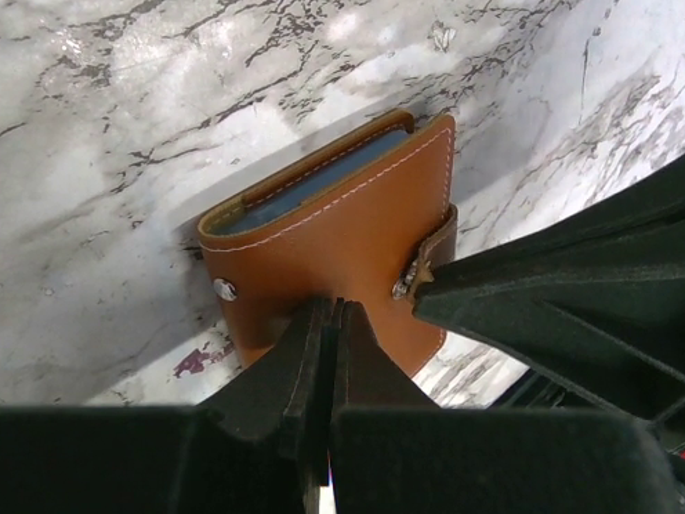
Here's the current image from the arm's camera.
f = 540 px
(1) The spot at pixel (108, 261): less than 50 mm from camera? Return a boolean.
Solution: false
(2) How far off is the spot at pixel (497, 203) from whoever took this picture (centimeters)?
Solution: 23.0 cm
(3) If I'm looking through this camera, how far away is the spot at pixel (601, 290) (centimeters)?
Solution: 14.7 cm
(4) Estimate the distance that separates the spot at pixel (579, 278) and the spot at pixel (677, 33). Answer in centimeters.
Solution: 22.1 cm
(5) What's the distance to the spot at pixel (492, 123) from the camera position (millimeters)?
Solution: 195 mm
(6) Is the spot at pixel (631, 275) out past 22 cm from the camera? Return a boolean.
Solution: false
